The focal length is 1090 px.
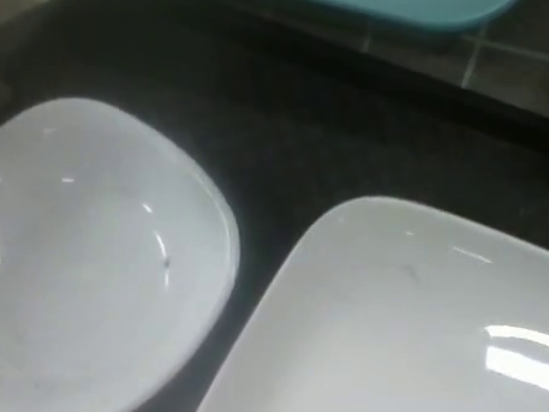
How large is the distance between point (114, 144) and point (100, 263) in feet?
0.16

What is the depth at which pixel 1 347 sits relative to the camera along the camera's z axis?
0.44 m

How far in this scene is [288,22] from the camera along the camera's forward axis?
489 mm

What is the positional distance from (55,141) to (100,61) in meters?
0.06

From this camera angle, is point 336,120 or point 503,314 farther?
point 336,120

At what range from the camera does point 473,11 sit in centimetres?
37.8

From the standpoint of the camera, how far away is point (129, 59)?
494 millimetres

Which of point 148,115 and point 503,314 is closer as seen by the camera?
point 503,314

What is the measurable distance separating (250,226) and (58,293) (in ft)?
0.26

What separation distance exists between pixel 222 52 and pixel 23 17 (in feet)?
0.27

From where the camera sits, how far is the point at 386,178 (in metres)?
0.46

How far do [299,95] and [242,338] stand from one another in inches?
4.45

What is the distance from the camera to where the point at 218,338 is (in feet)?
1.45

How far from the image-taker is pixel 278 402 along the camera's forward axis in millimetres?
425

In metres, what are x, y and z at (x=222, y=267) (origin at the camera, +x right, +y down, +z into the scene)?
(-0.019, 0.024, 0.427)

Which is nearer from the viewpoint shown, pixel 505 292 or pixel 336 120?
pixel 505 292

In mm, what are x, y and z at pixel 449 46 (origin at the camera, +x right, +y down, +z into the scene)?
(76, -70, 472)

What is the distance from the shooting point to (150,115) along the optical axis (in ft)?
1.59

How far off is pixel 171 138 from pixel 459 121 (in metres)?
0.12

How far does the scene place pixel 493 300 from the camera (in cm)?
41.9

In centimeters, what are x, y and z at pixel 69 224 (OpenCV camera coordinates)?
(-8.0, 0.7, 45.3)
